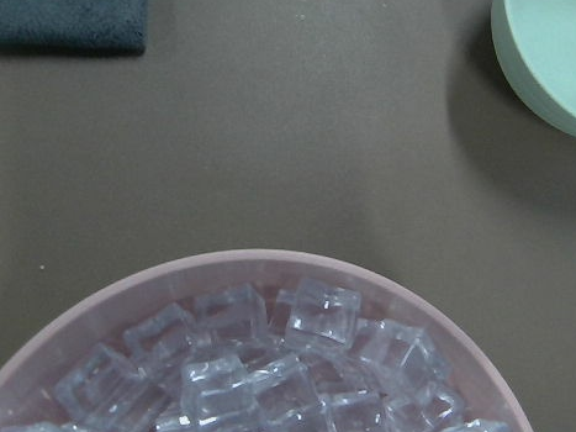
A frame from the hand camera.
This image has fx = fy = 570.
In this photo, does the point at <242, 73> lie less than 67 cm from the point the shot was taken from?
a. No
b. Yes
b
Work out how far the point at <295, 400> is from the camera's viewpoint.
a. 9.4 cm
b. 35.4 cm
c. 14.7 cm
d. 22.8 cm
d
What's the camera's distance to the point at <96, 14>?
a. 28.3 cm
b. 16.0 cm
a
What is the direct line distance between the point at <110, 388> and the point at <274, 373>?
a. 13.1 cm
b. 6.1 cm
b
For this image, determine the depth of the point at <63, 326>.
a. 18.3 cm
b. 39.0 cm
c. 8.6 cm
a
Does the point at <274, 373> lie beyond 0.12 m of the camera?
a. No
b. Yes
b
